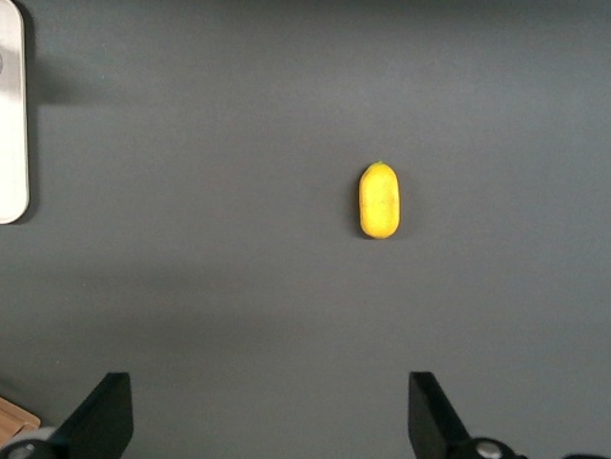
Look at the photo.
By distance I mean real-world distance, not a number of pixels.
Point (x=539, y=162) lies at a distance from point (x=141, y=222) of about 49.2 cm.
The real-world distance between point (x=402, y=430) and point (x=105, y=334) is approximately 40.7 cm.
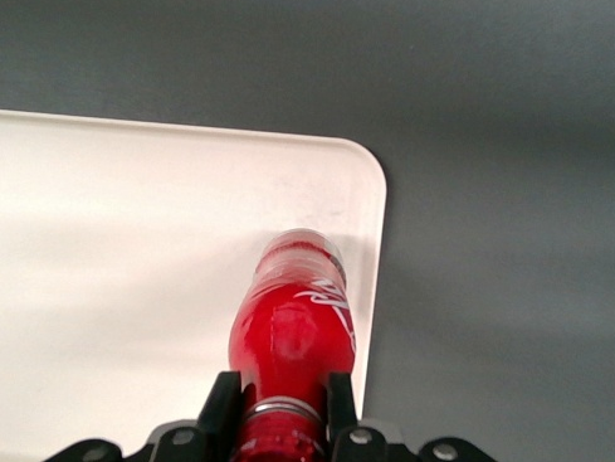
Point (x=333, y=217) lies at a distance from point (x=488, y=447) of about 20.6 cm.
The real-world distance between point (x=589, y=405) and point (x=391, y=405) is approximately 14.3 cm.
